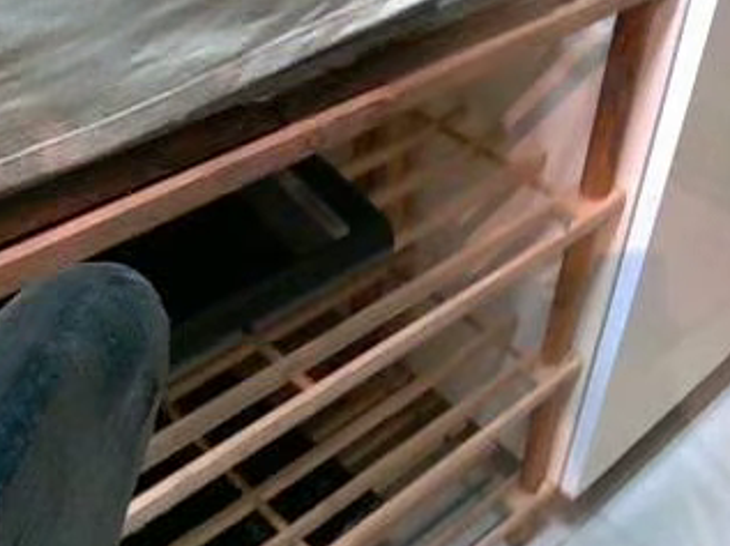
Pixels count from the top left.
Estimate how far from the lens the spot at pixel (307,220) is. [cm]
60.7cm or so.

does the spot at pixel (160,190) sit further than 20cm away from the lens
yes

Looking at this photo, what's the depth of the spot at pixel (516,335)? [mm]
Around 815mm.

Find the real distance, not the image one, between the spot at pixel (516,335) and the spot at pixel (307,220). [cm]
My estimate is 28.5cm.

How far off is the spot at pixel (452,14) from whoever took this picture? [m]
Estimated at 0.483m.

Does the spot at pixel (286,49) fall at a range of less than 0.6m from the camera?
yes

